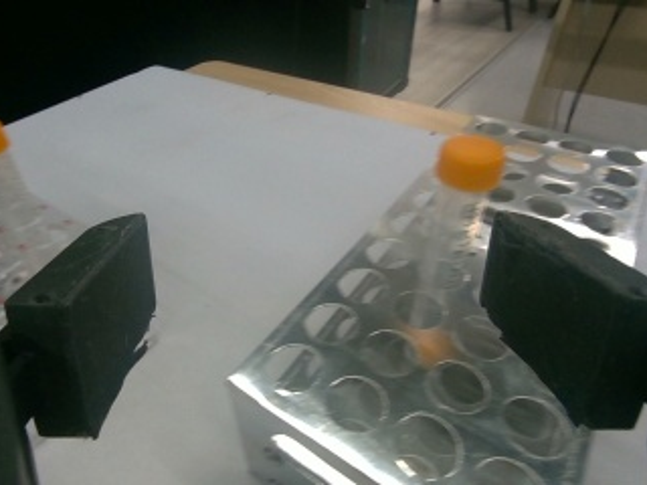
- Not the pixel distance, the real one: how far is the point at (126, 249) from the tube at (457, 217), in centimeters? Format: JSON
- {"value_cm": 11.5}
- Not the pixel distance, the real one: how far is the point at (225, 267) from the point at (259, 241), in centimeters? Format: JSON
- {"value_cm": 3.4}
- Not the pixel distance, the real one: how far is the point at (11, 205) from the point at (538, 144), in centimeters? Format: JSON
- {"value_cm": 28.8}
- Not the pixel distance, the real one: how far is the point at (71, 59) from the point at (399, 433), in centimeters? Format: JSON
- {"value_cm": 89.4}
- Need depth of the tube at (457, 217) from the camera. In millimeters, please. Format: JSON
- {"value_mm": 158}
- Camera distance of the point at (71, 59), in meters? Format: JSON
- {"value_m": 0.770}
